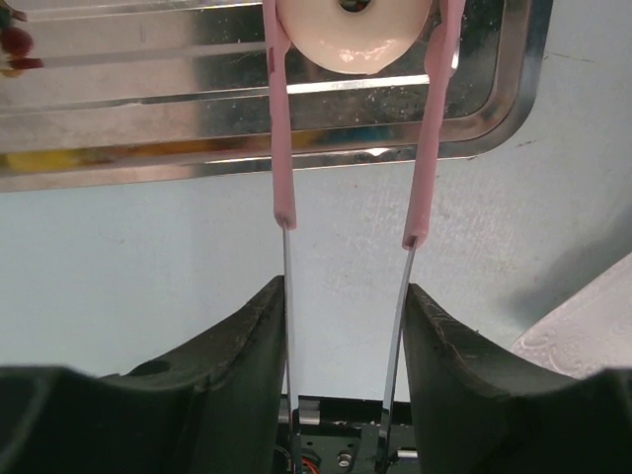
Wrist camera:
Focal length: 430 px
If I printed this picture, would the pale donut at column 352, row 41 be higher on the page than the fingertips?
Yes.
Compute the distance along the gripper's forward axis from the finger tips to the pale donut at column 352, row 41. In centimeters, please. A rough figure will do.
Roughly 9 cm.
